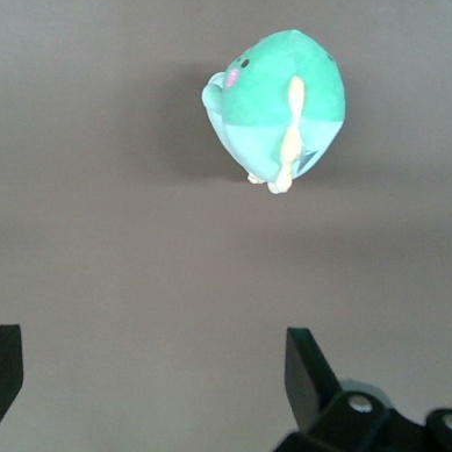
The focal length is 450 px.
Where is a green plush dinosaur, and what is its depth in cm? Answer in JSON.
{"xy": [279, 110], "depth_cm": 34.5}
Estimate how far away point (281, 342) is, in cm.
58.5
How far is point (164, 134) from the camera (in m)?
0.531
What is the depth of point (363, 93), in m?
0.517
